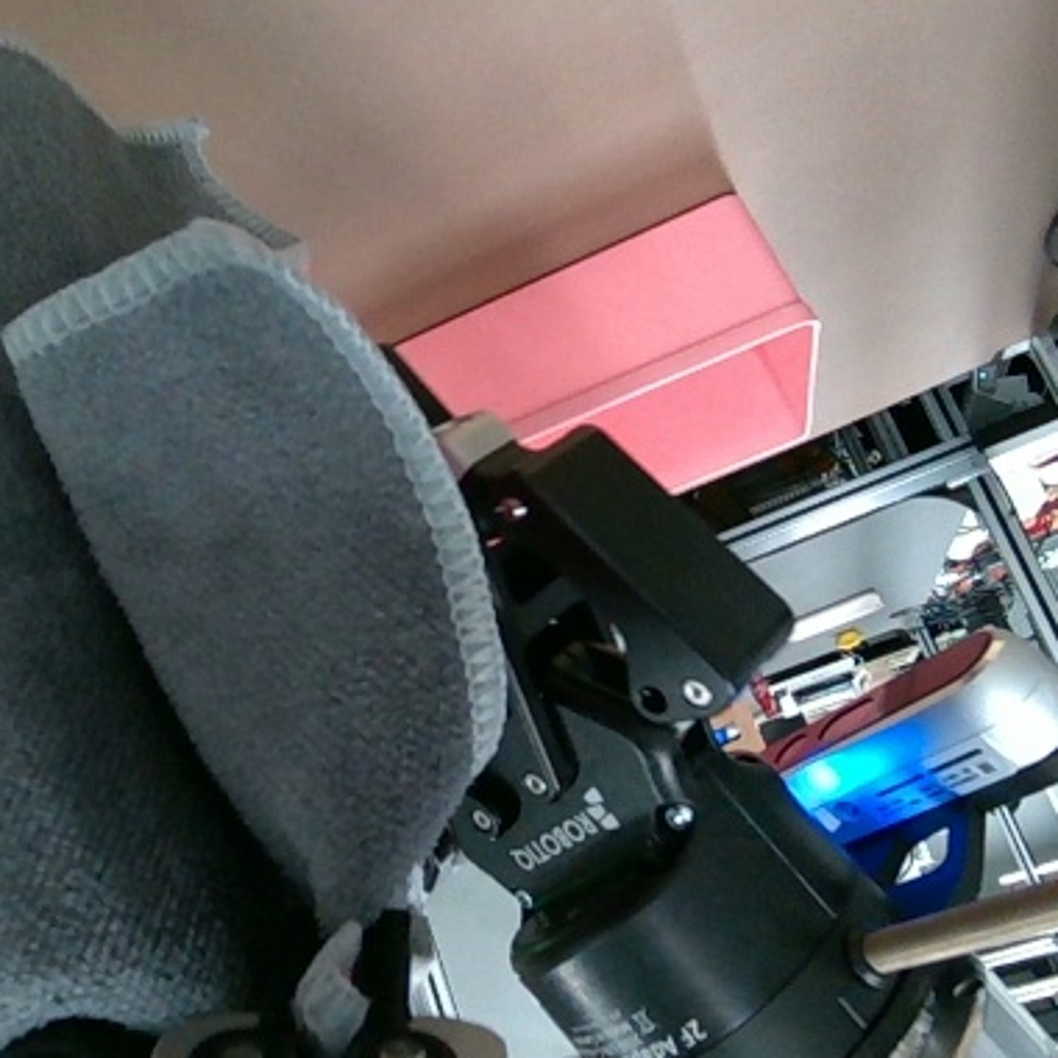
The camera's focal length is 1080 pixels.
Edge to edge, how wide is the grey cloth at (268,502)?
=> 2.2 in
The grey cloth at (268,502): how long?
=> 3.8 in
